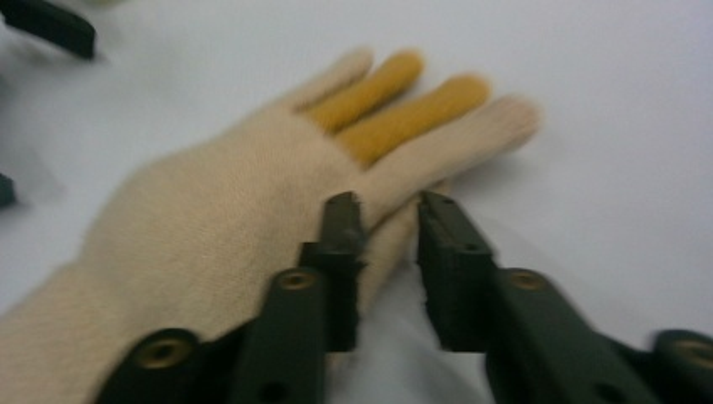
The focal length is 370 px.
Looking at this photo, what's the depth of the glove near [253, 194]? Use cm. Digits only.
12.6
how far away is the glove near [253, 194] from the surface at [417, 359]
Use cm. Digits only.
7.5
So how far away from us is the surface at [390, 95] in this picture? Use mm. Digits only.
161
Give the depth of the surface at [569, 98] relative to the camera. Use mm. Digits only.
151
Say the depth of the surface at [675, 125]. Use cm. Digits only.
13.7
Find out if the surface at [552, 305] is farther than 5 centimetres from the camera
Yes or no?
Yes.
